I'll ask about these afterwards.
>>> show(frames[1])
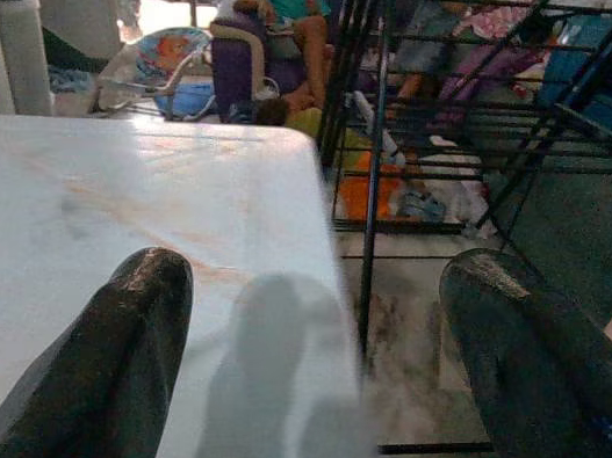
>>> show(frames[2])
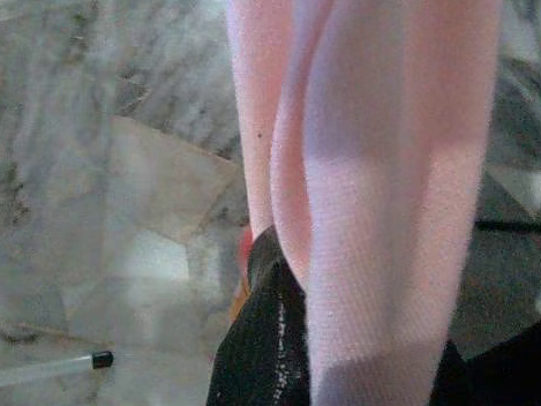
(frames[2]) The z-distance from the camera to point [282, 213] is 2.7 inches.
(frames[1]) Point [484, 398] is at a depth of 3.4 inches.
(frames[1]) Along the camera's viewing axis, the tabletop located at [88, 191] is 8.5 inches out.
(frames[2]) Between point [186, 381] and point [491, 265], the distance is 21.8 inches.
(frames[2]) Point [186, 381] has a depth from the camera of 29.9 inches.
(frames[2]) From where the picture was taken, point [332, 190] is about 2.3 inches away.
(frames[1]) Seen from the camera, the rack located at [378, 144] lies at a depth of 31.0 inches.
